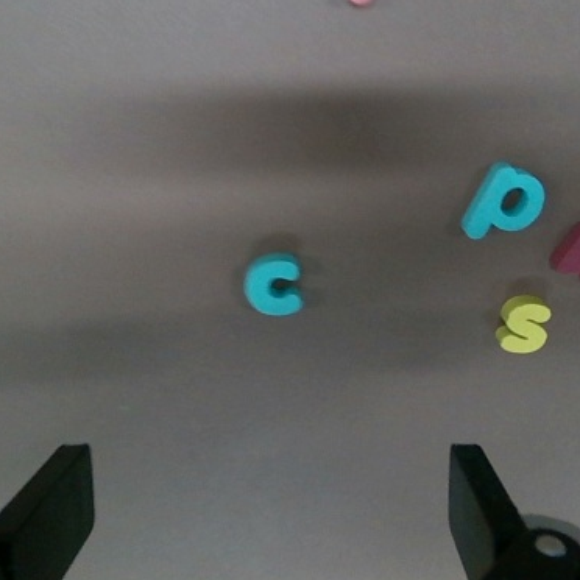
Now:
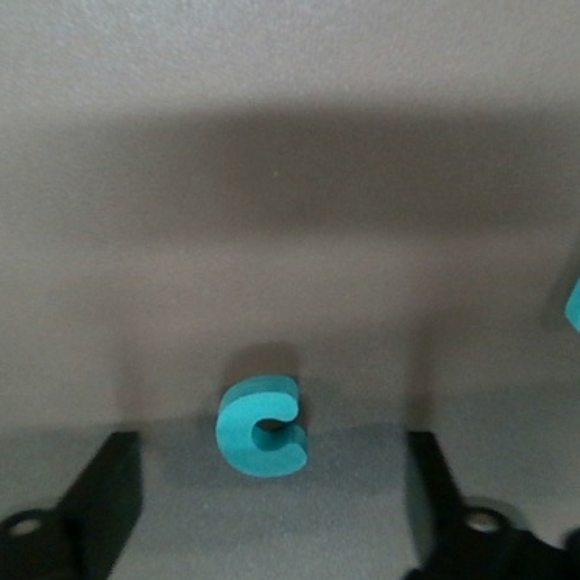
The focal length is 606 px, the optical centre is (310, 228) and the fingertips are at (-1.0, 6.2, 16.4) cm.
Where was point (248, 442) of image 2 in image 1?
[264, 292]
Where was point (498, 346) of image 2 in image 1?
[420, 242]
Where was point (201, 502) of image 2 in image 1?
[229, 331]
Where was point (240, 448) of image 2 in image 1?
[259, 295]
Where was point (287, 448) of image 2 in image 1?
[289, 297]
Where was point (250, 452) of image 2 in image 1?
[265, 299]
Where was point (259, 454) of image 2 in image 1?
[271, 300]
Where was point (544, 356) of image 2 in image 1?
[448, 249]
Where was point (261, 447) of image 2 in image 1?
[272, 296]
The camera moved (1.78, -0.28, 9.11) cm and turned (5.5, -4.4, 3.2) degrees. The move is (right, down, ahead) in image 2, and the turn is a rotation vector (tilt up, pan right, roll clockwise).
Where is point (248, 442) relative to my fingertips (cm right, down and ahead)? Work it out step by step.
Match in image 1: (264, 292)
Lens distortion: small
With the camera's turn undone = (264, 292) rotated by (-5.5, 4.4, -3.2) degrees = (316, 353)
Parallax in y = 353 - 442 = -89 px
Pixels from centre = 353 - 228 = 125 px
Depth = (focal length × move down - pixels from centre × move ahead) / parallax = (606 × (-0.28) - 125 × 9.11) / (-89) = (-169.68 - 1138.75) / (-89) = -1308.43 / (-89) = 14.7 cm
Right of the camera = (x - centre x) × depth / focal length = (248 - 310) × 14.7 / 606 = -1.5 cm
Down from the camera = (y - centre y) × depth / focal length = (442 - 228) × 14.7 / 606 = 5.2 cm
Offset = (right, down, depth) - fingertips = (-1.5, 5.2, 14.7) - (-1.0, 6.2, 16.4) = (-0.5, -1.0, -1.7) cm
Would the fingertips close on that exact spot? maybe
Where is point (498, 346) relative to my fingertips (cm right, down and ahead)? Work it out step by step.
Match in image 1: (420, 242)
Lens distortion: small
With the camera's turn undone = (420, 242) rotated by (-5.5, 4.4, -3.2) degrees = (472, 294)
Parallax in y = 294 - 346 = -52 px
Pixels from centre = 294 - 228 = 66 px
Depth = (focal length × move down - pixels from centre × move ahead) / parallax = (606 × (-0.28) - 66 × 9.11) / (-52) = (-169.68 - 601.26) / (-52) = -770.94 / (-52) = 14.8 cm
Right of the camera = (x - centre x) × depth / focal length = (498 - 310) × 14.8 / 606 = 4.6 cm
Down from the camera = (y - centre y) × depth / focal length = (346 - 228) × 14.8 / 606 = 2.9 cm
Offset = (right, down, depth) - fingertips = (4.6, 2.9, 14.8) - (-1.0, 6.2, 16.4) = (5.6, -3.3, -1.6) cm
Would the fingertips close on that exact spot? no
